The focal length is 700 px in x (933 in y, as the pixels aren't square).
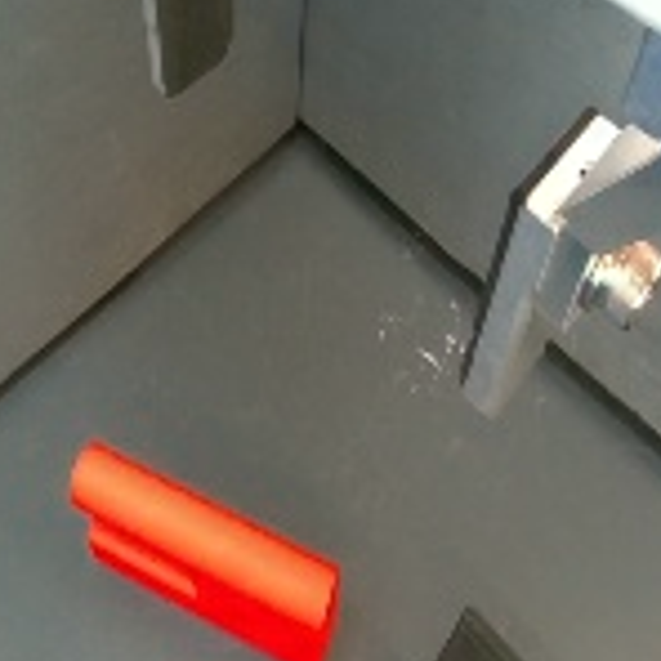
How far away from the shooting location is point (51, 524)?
0.30 m

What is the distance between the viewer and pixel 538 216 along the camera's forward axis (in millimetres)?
109

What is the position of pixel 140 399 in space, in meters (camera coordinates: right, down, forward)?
(-0.090, 0.025, 0.328)

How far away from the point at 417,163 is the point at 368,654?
0.19 m

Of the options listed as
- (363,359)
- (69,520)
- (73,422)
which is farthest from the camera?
(363,359)

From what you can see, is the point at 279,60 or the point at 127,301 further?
the point at 279,60

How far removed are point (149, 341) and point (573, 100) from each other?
0.22 metres

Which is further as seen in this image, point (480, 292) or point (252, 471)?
point (480, 292)

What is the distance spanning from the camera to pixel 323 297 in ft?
1.19

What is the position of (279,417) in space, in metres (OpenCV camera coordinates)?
(-0.024, 0.031, 0.328)

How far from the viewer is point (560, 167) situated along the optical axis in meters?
0.11

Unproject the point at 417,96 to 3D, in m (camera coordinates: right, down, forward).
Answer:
(0.046, -0.094, 0.376)

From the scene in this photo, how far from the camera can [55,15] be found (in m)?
0.33

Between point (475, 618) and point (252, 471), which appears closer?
point (475, 618)

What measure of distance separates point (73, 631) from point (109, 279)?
0.433 ft

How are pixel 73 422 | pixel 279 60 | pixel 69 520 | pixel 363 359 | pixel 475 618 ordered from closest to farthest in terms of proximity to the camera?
1. pixel 475 618
2. pixel 69 520
3. pixel 73 422
4. pixel 363 359
5. pixel 279 60

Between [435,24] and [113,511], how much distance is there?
0.816 ft

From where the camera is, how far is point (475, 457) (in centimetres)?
32.4

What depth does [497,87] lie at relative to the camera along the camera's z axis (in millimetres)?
357

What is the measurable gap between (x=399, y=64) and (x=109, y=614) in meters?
0.25

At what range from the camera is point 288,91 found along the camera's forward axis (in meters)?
0.40

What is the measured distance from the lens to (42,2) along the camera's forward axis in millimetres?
322

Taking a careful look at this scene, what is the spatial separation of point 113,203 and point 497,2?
0.681 feet
